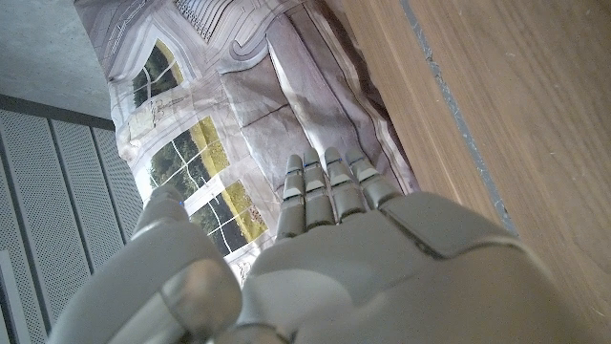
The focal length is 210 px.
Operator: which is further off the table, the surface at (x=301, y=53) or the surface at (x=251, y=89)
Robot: The surface at (x=251, y=89)
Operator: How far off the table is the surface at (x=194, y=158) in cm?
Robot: Approx. 50.7 centimeters
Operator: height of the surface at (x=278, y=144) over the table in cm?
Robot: Approx. 28.2 centimeters
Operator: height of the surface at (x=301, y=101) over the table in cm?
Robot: Approx. 18.8 centimeters
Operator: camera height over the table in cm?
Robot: Approx. 16.1 centimeters
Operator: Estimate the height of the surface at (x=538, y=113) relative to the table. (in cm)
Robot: Approx. 0.0 centimeters
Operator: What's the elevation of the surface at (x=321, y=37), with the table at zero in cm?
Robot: Approx. 8.4 centimeters
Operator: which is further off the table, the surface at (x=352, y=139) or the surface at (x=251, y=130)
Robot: The surface at (x=251, y=130)
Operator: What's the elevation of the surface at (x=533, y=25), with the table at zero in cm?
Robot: Approx. 0.0 centimeters
